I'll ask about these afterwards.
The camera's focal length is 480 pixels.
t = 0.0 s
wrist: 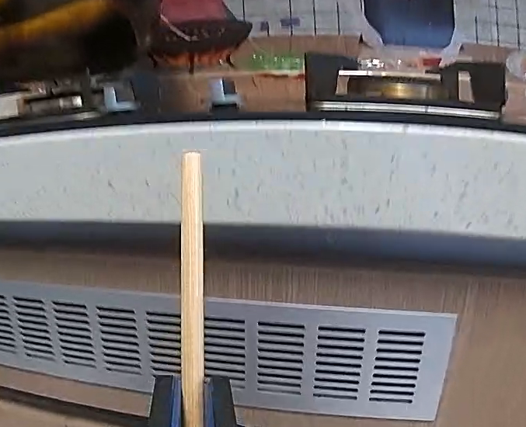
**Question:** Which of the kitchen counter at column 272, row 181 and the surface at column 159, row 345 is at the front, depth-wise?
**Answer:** kitchen counter at column 272, row 181

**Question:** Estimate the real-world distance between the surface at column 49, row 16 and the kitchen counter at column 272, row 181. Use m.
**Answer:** 0.364

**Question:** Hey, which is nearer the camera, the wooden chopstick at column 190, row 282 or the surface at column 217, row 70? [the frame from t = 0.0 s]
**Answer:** wooden chopstick at column 190, row 282

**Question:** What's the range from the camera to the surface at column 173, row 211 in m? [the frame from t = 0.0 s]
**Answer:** 0.256

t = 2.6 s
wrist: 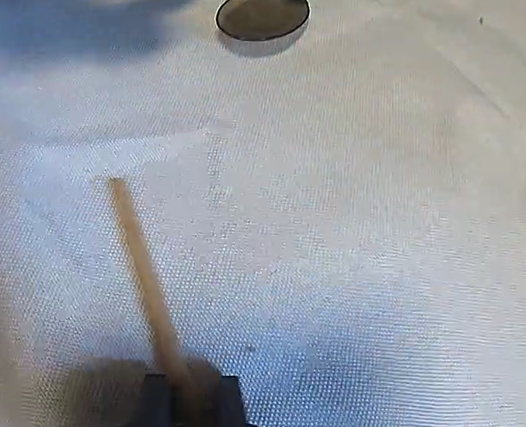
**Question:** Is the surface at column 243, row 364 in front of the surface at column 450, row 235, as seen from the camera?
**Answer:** Yes.

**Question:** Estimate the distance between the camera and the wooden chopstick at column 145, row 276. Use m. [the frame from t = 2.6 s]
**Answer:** 0.137

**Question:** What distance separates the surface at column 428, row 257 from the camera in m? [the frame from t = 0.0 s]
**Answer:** 0.262

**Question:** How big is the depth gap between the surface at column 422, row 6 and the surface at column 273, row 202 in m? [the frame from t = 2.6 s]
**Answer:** 0.067

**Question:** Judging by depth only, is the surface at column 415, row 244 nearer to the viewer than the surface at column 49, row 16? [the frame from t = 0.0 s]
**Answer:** Yes.

